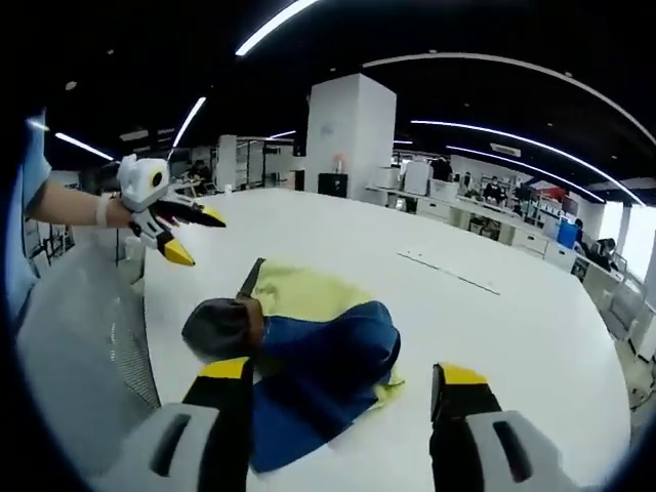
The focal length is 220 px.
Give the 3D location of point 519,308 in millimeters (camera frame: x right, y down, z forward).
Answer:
(384, 95, 335)

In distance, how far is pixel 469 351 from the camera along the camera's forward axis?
0.794 ft

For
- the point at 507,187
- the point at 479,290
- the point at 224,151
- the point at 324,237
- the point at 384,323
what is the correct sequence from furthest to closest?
1. the point at 224,151
2. the point at 507,187
3. the point at 324,237
4. the point at 479,290
5. the point at 384,323

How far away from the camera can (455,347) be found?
0.817ft

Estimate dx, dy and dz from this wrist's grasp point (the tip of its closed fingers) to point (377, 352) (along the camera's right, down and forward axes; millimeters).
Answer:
(16, 8, 15)

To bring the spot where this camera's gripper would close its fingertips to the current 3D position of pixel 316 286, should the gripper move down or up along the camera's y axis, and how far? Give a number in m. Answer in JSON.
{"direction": "up", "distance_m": 0.027}

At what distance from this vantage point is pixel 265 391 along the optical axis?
0.588ft

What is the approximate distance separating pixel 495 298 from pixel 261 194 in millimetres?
1533

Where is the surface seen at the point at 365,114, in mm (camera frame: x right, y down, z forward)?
(372, -2092, 2499)

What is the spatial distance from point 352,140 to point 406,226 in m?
2.285

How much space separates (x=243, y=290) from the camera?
1.020ft

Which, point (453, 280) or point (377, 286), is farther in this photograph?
point (453, 280)

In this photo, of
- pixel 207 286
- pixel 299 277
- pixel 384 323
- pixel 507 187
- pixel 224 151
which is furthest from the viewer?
pixel 224 151

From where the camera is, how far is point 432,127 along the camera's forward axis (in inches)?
178.92

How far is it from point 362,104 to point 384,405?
3.238 m

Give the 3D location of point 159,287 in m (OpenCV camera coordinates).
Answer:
(-0.344, 0.046, 0.308)

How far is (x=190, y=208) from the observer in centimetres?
26.6

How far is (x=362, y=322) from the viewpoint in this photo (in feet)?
0.512

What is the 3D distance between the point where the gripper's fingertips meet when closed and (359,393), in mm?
67

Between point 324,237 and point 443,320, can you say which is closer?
point 443,320

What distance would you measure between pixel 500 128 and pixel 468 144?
1.899m

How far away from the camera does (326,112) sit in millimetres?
2699

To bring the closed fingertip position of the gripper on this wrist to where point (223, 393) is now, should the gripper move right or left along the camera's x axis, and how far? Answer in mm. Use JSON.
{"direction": "left", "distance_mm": 58}

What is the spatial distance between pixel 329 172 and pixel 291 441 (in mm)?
3180

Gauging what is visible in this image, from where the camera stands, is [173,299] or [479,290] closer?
[173,299]

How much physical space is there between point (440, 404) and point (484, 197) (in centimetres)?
608.5

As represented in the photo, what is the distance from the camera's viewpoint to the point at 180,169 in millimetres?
4502
